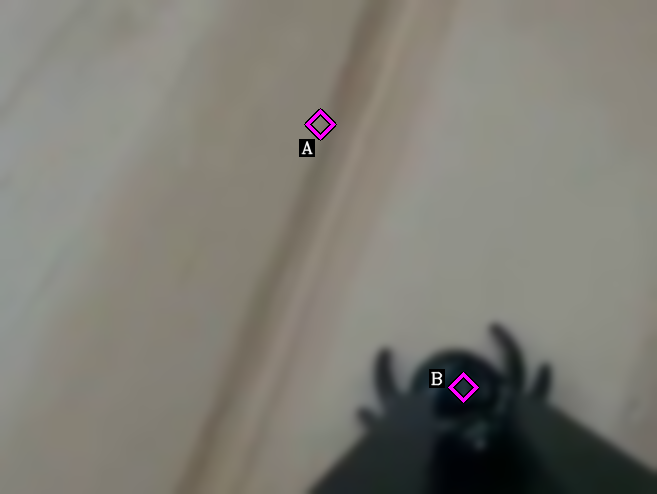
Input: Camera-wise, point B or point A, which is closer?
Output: Point B
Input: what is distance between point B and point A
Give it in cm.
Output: About 5.2 cm
